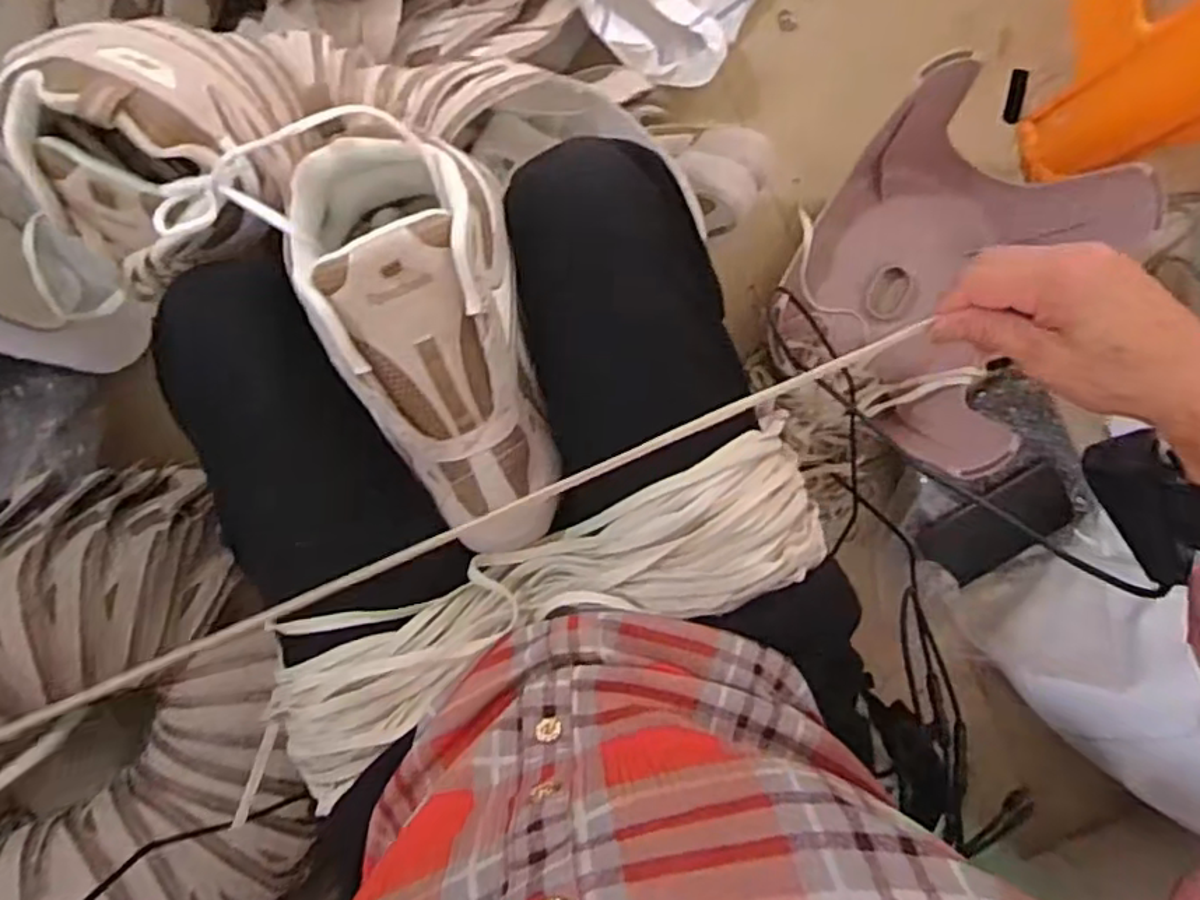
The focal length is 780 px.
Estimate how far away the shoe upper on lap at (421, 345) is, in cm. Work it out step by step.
Endpoints: (375, 137), (471, 550)
Actual size ~ 24.8 cm
Size in the image = sqrt((471 - 375)**2 + (550 - 137)**2) = 424 px
Distance = focal length * actual size / size in the image = 780 * 24.8 / 424 = 45.6 cm
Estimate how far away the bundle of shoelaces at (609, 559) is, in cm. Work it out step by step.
Endpoints: (284, 732), (803, 478)
Actual size ~ 35.1 cm
Size in the image = sqrt((803 - 284)**2 + (732 - 478)**2) = 578 px
Distance = focal length * actual size / size in the image = 780 * 35.1 / 578 = 47.4 cm
